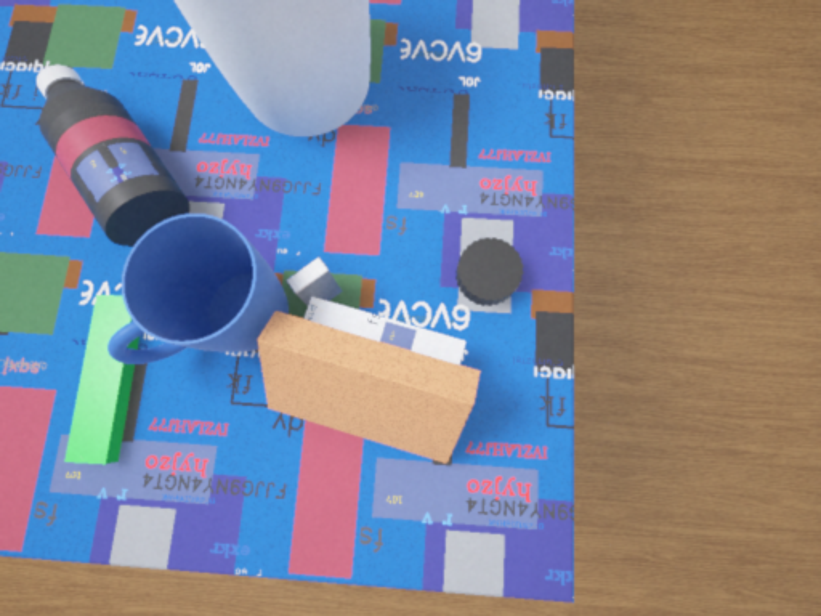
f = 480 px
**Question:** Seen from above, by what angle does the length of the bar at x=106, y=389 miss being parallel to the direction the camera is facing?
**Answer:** 7 degrees

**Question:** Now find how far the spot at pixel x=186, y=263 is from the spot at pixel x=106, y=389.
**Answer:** 11 cm

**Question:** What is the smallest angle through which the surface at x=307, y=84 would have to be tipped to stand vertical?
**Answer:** 3 degrees

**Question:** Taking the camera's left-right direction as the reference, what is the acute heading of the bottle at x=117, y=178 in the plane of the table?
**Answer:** 54 degrees

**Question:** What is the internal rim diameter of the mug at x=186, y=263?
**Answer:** 7 cm

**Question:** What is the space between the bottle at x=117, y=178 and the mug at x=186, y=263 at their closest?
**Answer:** 5 cm

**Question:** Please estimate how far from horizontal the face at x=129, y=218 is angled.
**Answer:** 90 degrees

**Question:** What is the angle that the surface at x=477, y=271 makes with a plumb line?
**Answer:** 90 degrees

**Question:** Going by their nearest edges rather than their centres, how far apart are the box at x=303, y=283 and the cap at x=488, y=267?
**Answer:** 9 cm

